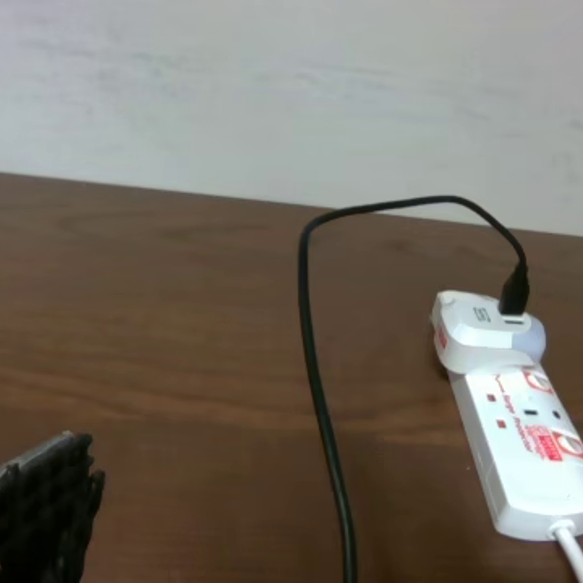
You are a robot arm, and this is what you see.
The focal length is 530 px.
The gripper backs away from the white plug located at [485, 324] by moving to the left.
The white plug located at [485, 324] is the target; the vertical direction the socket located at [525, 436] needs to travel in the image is up.
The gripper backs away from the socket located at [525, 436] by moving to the left.
